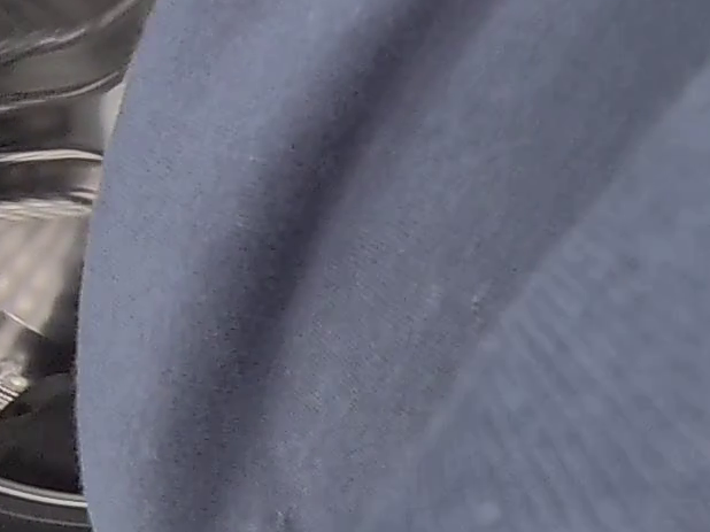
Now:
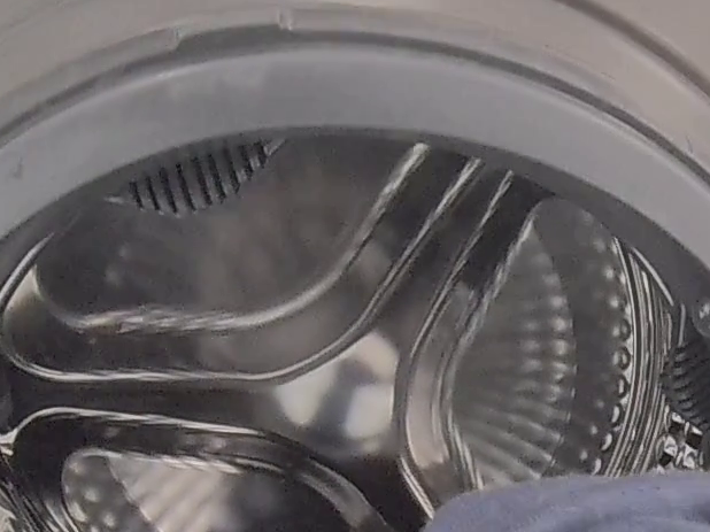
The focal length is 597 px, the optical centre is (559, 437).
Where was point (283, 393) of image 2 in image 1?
[105, 101]
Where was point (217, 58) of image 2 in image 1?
moved
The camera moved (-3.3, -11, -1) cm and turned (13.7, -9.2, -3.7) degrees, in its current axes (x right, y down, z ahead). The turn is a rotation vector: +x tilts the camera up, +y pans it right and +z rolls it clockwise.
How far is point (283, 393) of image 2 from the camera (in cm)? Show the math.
Match in image 1: (105, 101)
Lens distortion: too large to triangulate
Depth ≈ 37.9 cm
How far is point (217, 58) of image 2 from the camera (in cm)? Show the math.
Match in image 1: it moved, so can't triangulate
Depth ≈ 8.6 cm
